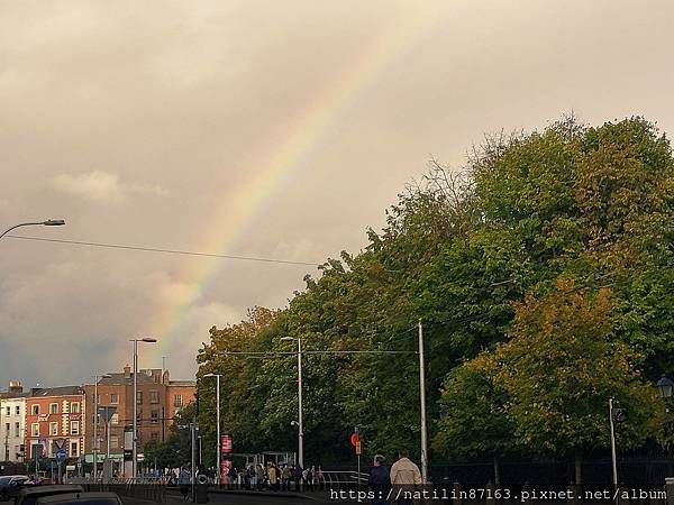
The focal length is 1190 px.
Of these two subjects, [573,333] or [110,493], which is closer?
[110,493]

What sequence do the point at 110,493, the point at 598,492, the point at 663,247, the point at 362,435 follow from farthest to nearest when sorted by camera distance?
the point at 362,435 → the point at 663,247 → the point at 598,492 → the point at 110,493

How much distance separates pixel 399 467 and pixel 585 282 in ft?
73.5

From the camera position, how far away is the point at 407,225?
234 ft

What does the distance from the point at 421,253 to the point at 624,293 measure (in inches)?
752

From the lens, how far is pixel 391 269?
7275cm

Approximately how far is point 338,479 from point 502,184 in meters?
28.5

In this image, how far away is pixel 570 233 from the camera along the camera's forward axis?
55.6m

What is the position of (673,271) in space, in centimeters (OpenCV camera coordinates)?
(1451, 80, 5119)

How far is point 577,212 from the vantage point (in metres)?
57.1

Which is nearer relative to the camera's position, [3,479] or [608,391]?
[608,391]

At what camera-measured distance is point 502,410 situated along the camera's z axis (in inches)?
2062

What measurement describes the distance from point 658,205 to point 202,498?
2746 centimetres

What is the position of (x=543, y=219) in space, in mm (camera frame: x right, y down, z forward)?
(9946, -1599, 57250)

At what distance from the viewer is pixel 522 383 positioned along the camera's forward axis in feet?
153

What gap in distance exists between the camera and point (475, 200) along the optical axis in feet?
216

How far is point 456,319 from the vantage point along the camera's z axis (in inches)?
2318

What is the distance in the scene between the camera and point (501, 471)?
56562mm

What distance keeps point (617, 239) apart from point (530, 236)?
14.0ft

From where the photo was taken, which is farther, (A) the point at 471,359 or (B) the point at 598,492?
(A) the point at 471,359

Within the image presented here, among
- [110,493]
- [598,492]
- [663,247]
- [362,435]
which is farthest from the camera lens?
[362,435]

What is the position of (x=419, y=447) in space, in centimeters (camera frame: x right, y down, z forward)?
(460, 1086, 6612)

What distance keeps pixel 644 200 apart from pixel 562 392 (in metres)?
13.2
